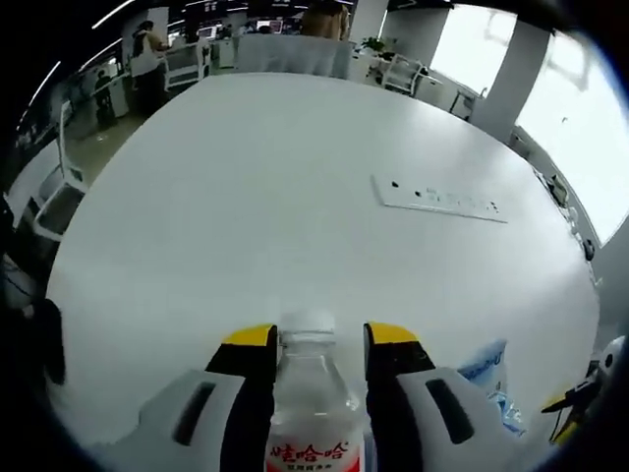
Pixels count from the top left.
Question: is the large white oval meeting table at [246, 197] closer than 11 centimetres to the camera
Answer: no

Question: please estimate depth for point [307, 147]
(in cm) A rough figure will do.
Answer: 26

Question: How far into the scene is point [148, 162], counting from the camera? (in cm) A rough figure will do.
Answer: 21

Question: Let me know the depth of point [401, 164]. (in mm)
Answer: 280

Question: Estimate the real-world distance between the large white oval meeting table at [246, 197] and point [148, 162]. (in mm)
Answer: 185

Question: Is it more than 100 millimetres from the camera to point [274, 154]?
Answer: yes

